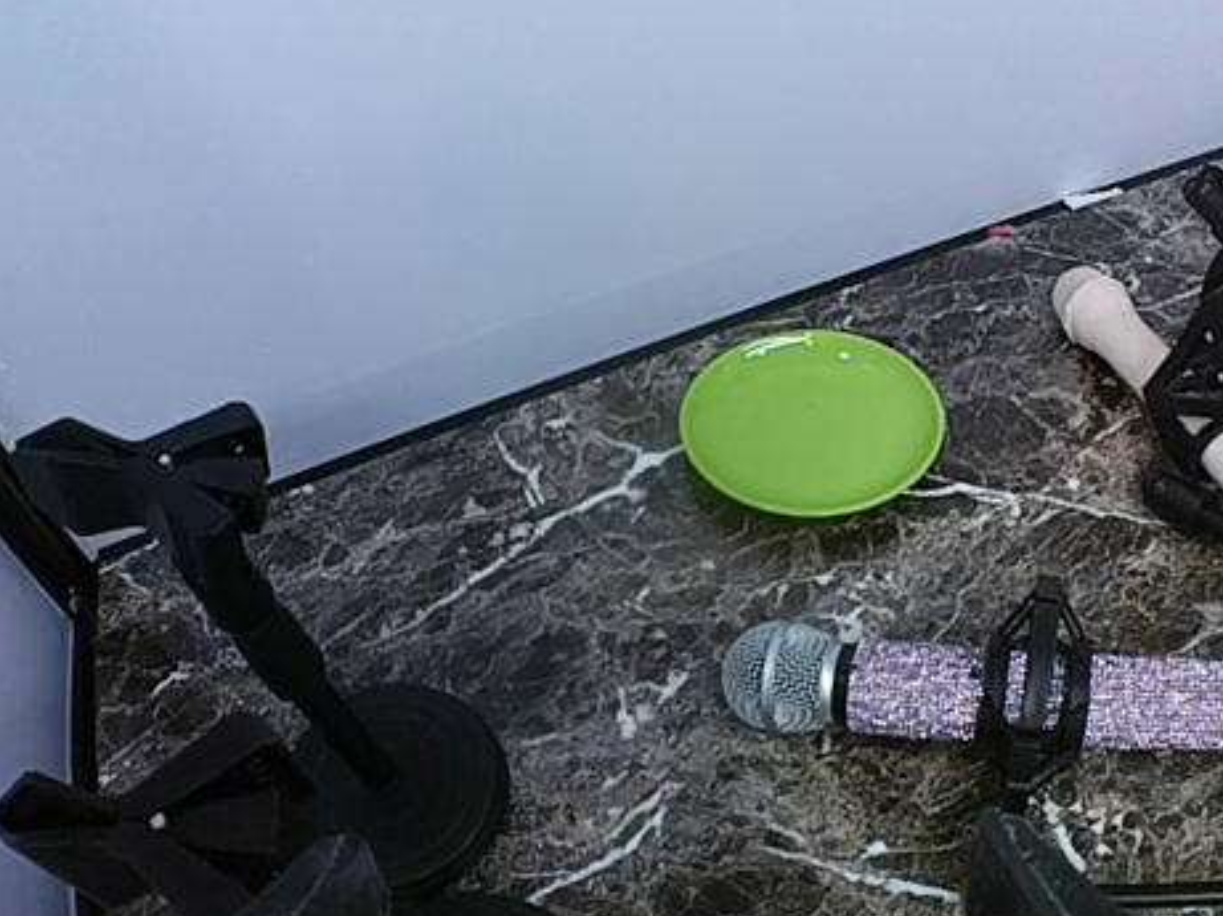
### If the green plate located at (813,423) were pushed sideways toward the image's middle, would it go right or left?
left

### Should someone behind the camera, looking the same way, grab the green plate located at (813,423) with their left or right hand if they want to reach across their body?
left

